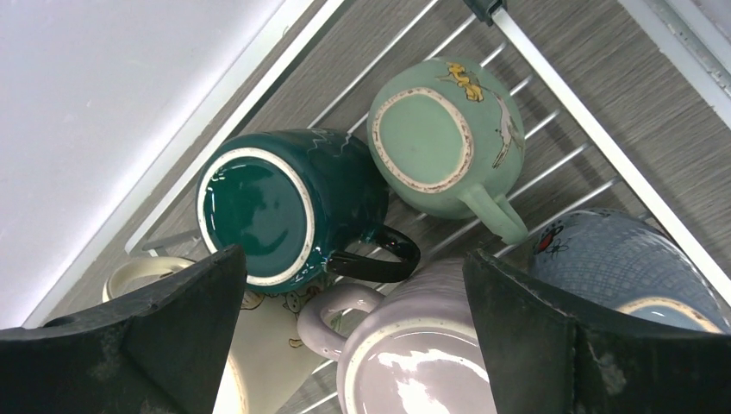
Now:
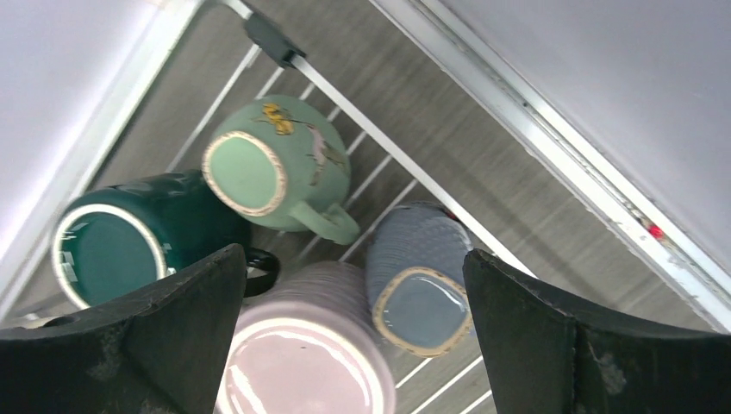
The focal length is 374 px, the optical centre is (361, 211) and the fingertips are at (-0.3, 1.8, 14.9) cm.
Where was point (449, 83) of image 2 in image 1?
[667, 68]
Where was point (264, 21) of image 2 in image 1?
out of view
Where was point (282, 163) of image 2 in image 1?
[471, 134]
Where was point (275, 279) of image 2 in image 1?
[413, 268]
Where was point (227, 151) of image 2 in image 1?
[405, 110]
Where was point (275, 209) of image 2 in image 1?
[449, 188]
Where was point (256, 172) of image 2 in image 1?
[436, 141]
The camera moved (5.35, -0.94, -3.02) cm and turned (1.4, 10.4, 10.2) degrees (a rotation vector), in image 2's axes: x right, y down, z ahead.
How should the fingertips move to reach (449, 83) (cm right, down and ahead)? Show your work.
In image 1: (667, 68)
Lens distortion: small
Without the rotation = (667, 68) rotated by (-1.4, -10.4, -10.2) degrees = (541, 53)
Shift in x = 541 - 449 = 92 px
Pixels from centre = 541 - 361 = 180 px
Depth = (focal length * move right - pixels from centre * move ahead) / shift = (374 * 5.35 - 180 * (-3.02)) / 92 = (2000.9 - (-543.6)) / 92 = 2544.5 / 92 = 27.7 cm
Right of the camera = (x - centre x) * depth / focal length = (449 - 361) * 27.7 / 374 = 6.5 cm
Down from the camera = (y - centre y) * depth / focal length = (83 - 211) * 27.7 / 374 = -9.5 cm
Offset = (right, down, depth) - fingertips = (6.5, -9.5, 27.7) - (-0.3, 1.8, 14.9) = (6.8, -11.3, 12.8) cm
Between the fingers? no
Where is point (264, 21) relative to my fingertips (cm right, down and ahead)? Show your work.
In image 1: out of view, so can't triangulate
Estimated depth: about 20.4 cm
Right of the camera = (x - centre x) * depth / focal length = (264 - 361) * 20.4 / 374 = -5.3 cm
Down from the camera = (y - centre y) * depth / focal length = (21 - 211) * 20.4 / 374 = -10.4 cm
Offset = (right, down, depth) - fingertips = (-5.3, -10.4, 20.4) - (-0.3, 1.8, 14.9) = (-5.0, -12.2, 5.5) cm
Between the fingers? no
